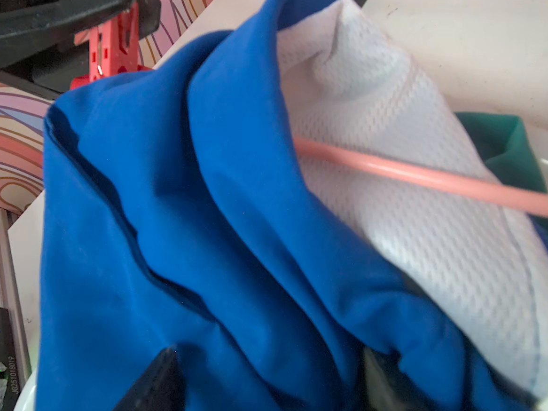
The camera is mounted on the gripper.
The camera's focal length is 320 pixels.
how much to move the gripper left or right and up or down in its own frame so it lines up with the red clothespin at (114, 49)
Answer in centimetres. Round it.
8 centimetres left / 7 centimetres up
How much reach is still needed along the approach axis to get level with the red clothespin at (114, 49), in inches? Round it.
4 inches
